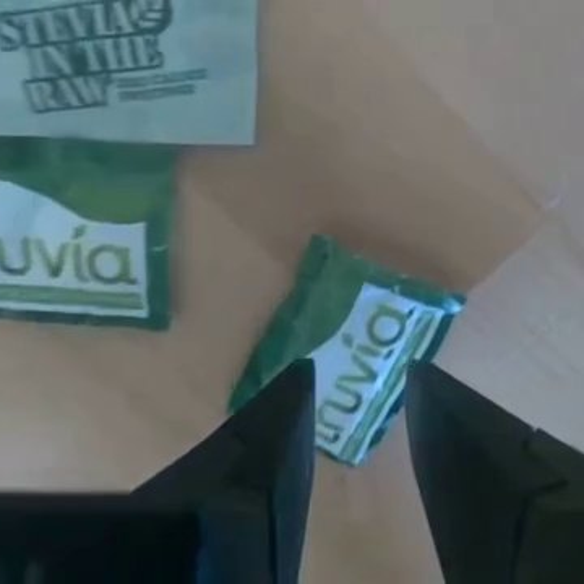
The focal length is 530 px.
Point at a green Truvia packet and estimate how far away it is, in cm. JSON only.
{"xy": [57, 205], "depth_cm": 10.7}
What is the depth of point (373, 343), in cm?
10.5
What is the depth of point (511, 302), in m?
0.117
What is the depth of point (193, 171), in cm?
10.7
